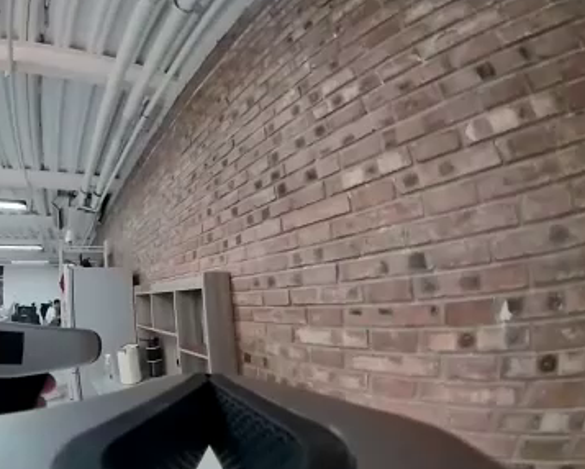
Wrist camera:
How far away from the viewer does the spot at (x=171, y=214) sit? 1.36 m
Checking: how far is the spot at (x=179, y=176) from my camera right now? 1.31 m
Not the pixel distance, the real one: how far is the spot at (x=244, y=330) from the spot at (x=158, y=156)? 1.38 m
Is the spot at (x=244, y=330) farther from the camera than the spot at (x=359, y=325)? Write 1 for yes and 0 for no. 1
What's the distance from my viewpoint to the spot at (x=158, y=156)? 1.56 m
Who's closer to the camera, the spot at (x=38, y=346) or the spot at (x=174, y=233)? the spot at (x=38, y=346)
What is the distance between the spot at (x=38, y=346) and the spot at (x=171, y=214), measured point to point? 1.41 m
